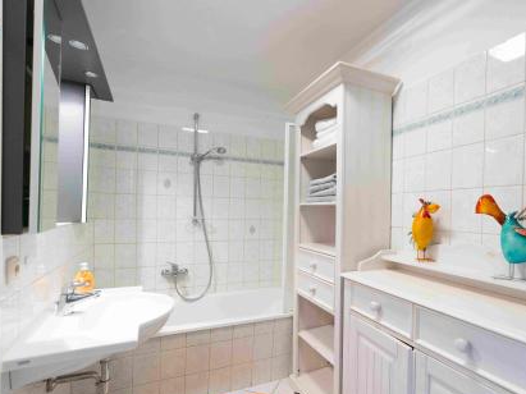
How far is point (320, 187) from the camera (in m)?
1.70
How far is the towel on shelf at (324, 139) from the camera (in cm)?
163.1
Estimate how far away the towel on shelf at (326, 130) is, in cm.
163.1
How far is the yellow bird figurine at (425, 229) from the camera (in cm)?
125.6
